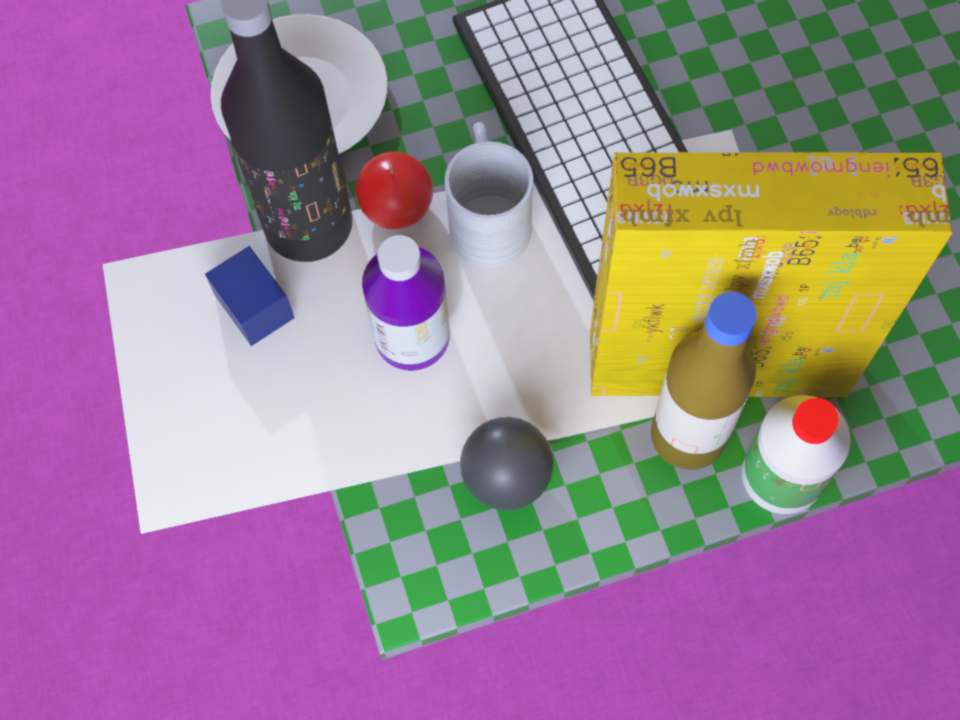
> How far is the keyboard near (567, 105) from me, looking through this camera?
118.4 cm.
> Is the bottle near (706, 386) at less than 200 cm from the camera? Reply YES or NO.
YES.
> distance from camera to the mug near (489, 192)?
116.2 cm.
